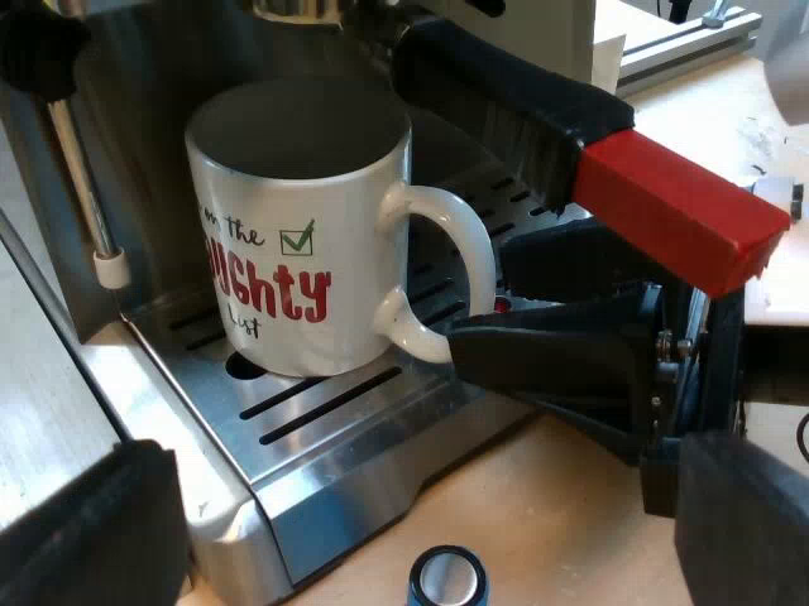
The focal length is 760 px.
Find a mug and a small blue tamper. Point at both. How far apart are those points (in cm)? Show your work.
Mug: at (297, 227), depth ≈ 26.2 cm
Small blue tamper: at (446, 580), depth ≈ 23.7 cm
Gap across the image ≈ 12.3 cm
Depth gap = 26.2 − 23.7 = 2.5 cm
Total distance = √(gap across the image² + depth gap²) = √(12.3² + 2.5²) = 12.6 cm
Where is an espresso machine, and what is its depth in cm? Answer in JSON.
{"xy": [145, 215], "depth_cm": 31.4}
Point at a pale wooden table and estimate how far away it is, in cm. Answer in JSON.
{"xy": [569, 505], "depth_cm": 34.0}
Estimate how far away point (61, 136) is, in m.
0.274
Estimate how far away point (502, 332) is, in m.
0.246
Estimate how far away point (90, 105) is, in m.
0.275
